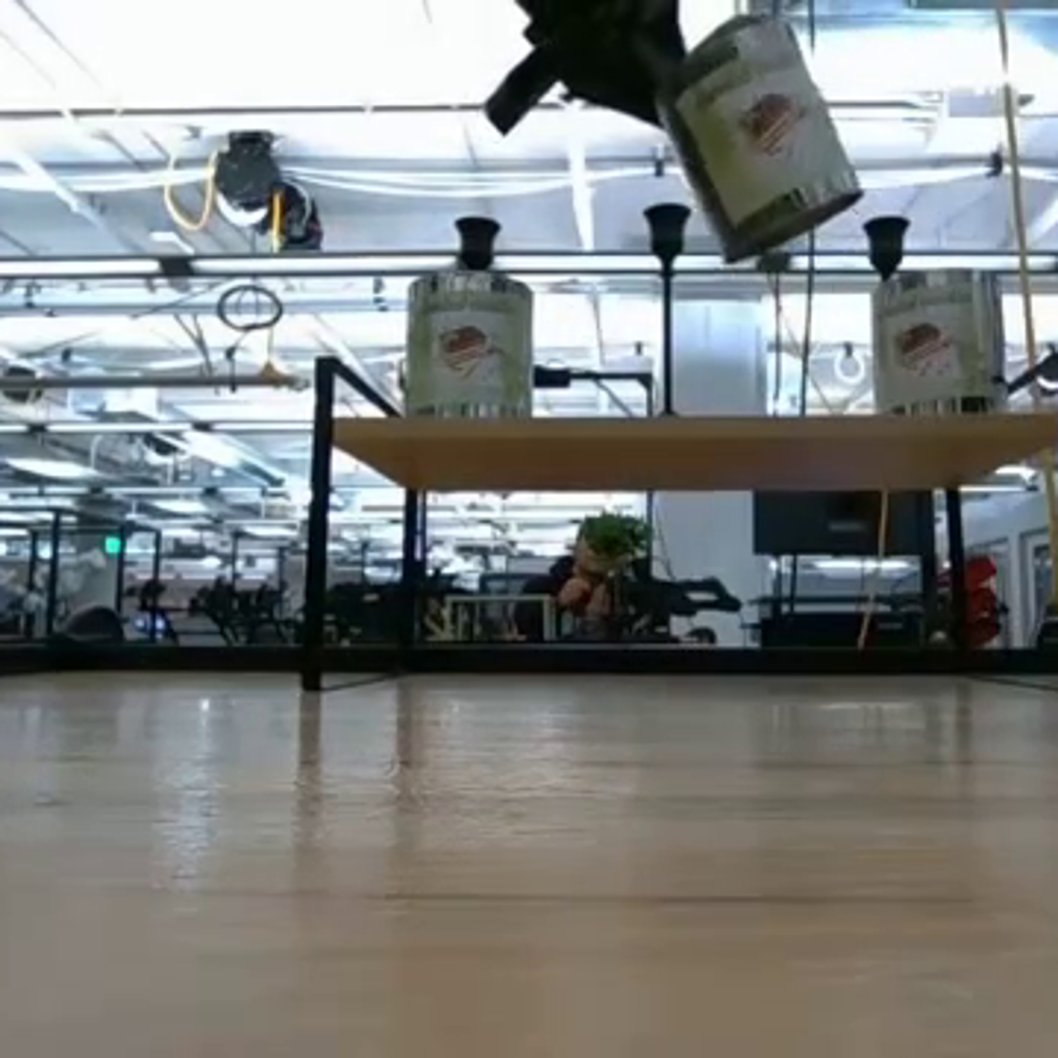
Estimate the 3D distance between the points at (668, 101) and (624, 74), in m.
0.027
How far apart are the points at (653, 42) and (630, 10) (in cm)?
2.5
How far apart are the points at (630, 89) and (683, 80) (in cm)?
2.8
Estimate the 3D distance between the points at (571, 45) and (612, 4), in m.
0.030
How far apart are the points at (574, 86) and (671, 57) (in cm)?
5.2
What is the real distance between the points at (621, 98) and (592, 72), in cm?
2.0
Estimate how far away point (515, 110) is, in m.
0.529
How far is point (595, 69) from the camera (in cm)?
49.0
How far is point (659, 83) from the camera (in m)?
0.484
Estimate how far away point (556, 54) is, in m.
0.498
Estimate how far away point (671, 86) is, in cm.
48.8
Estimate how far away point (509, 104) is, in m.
0.528
